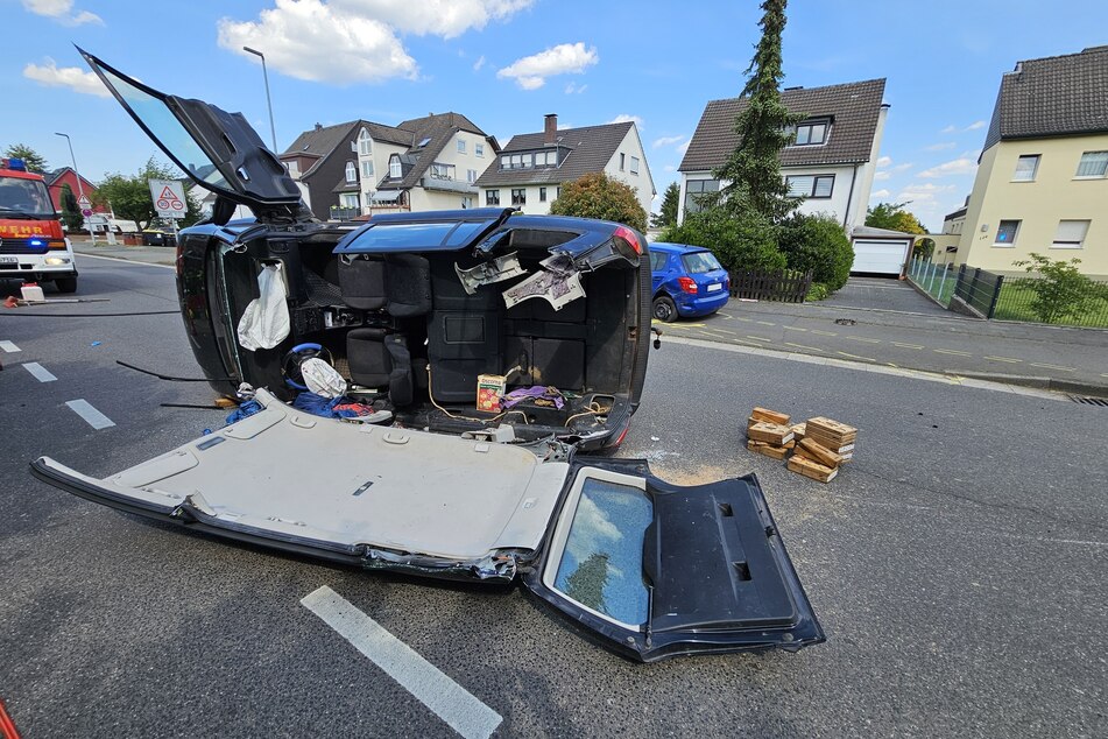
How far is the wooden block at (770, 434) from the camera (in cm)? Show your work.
Edge pixels: (747, 428), (793, 437)
Actual size: about 41.5 cm
Apparent size = sqrt((793 - 747)^2 + (437 - 428)^2) = 47 px
Focal length: about 470 px
Depth = focal length * actual size / apparent size = 470 * 41.5 / 47 = 415.0 cm
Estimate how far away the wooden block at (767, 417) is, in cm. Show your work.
Edge pixels: (750, 413), (790, 419)
Actual size: about 36.6 cm
Apparent size = sqrt((790 - 750)^2 + (419 - 413)^2) = 40 px
Depth = focal length * actual size / apparent size = 470 * 36.6 / 40 = 430.1 cm
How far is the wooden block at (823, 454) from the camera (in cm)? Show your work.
Edge pixels: (799, 442), (839, 466)
Actual size: about 38.1 cm
Apparent size = sqrt((839 - 799)^2 + (466 - 442)^2) = 47 px
Depth = focal length * actual size / apparent size = 470 * 38.1 / 47 = 381.0 cm
